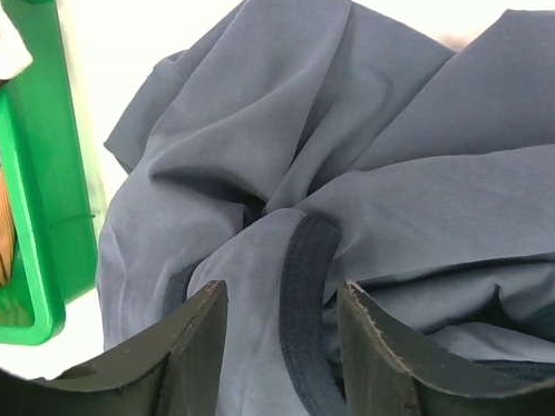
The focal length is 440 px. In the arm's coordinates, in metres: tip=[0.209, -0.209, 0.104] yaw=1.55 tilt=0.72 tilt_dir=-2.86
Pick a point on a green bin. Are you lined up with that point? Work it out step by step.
Green bin: at (22, 313)
Spot straight below the gripper: (283, 289)
Error right in the image: about -0.181 m
Error up in the image: about -0.049 m
Image right, in the arm's axes = (cos(yaw), sin(yaw)) = (cos(1.55), sin(1.55)) = (0.021, 1.000)
Image up, in the arm's axes = (-sin(yaw), cos(yaw)) = (-1.000, 0.021)
Move = error right * image right + error up * image up = -0.181 * (0.021, 1.000) + (-0.049) * (-1.000, 0.021) = (0.045, -0.182) m
Target = tip + move = (0.209, -0.209) + (0.045, -0.182) = (0.254, -0.391) m
Length of the move = sqrt(0.045^2 + (-0.182)^2) = 0.187 m
Lined up (within 0.02 m)? 0.187 >= 0.02, so no
